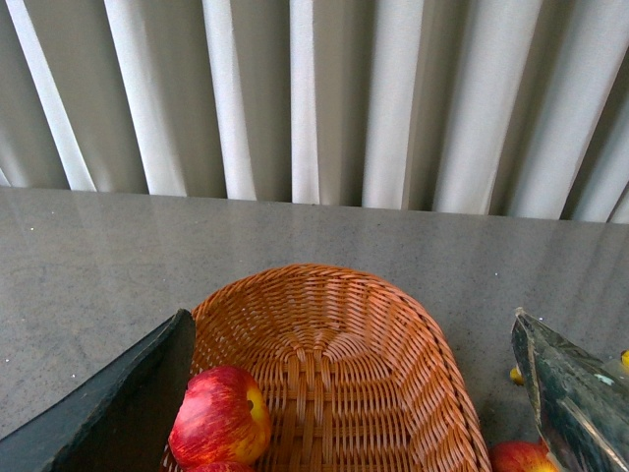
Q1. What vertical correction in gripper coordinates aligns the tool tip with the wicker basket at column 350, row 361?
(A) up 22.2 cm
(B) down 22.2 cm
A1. (B)

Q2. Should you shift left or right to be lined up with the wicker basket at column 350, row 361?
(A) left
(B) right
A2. (B)

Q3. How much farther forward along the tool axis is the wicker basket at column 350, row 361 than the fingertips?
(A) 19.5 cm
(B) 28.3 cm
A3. (A)

